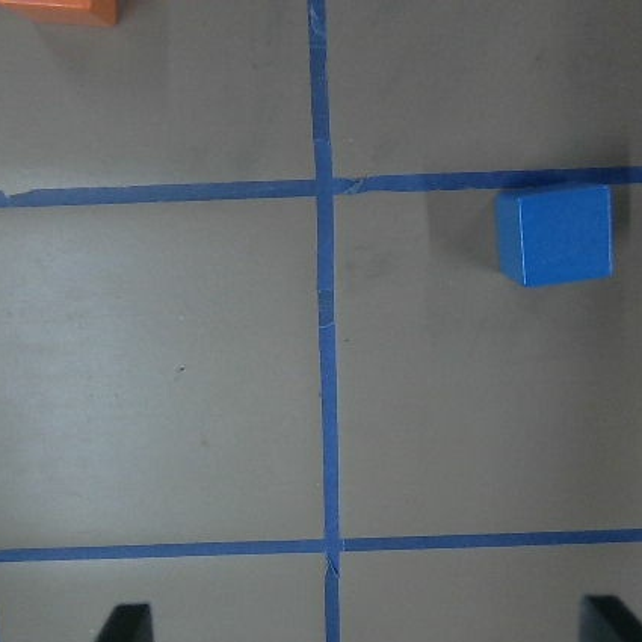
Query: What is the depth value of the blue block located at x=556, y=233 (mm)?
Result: ~374 mm.
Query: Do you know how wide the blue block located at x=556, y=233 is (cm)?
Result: ~6.5 cm.
